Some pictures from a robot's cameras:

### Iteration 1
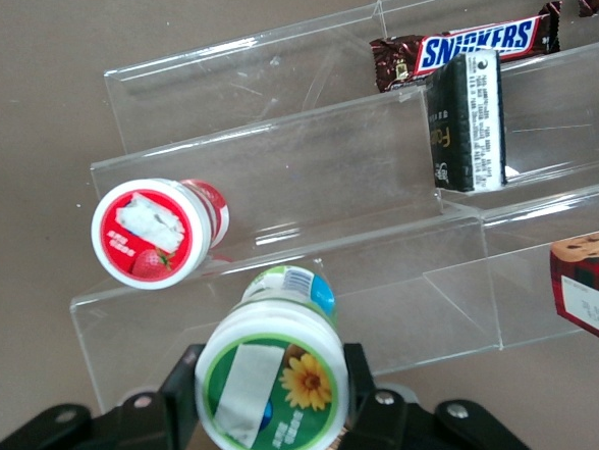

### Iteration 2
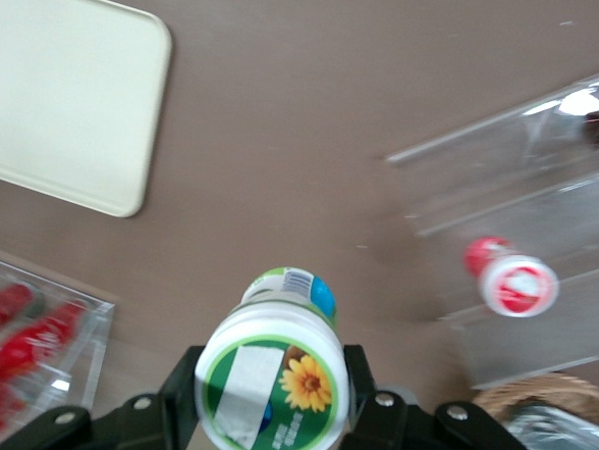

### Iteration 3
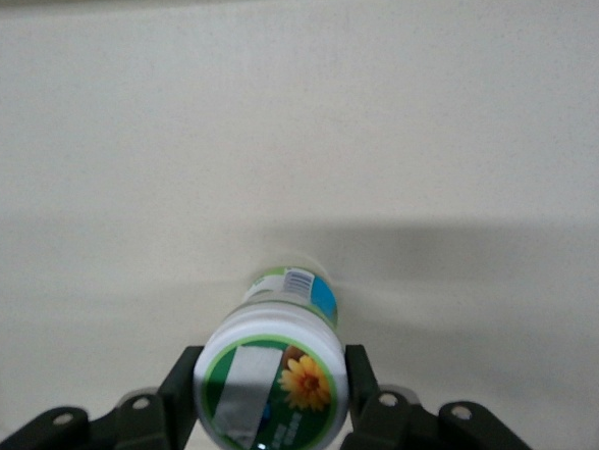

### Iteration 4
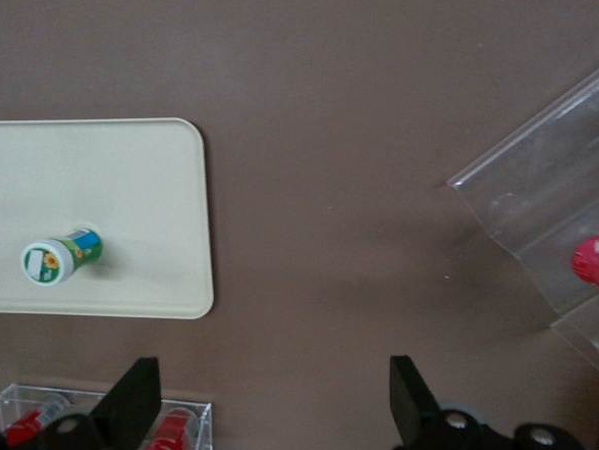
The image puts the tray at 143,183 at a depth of 0.51 m.
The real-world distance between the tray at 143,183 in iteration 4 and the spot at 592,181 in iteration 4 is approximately 0.55 m.
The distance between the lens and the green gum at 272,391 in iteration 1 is 0.13 m.
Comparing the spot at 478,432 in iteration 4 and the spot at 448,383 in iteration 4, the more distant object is the spot at 448,383 in iteration 4.
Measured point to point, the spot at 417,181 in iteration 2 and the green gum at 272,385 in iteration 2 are 0.41 m apart.
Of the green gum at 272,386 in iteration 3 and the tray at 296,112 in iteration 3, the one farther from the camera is the tray.
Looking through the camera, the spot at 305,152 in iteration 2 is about 0.51 m away.
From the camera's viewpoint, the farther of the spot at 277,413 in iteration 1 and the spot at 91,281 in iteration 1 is the spot at 91,281 in iteration 1.
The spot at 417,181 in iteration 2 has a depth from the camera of 0.50 m.
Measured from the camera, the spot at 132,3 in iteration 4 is 0.46 m away.
